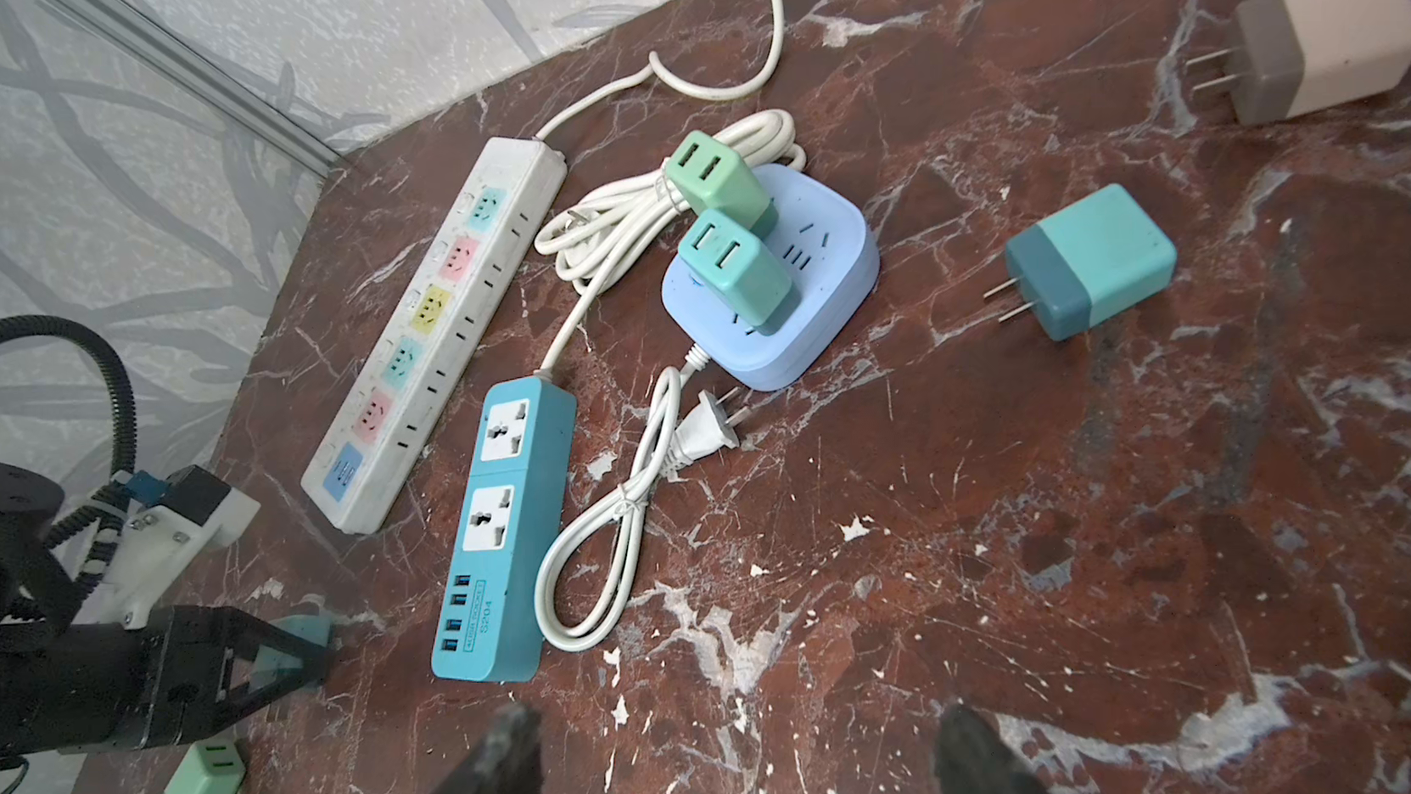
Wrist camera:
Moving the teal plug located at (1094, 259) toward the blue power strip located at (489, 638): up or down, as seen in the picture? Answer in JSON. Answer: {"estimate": "down"}
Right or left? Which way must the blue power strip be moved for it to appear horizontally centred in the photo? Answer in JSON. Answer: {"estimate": "right"}
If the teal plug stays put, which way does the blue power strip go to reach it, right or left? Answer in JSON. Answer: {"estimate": "right"}
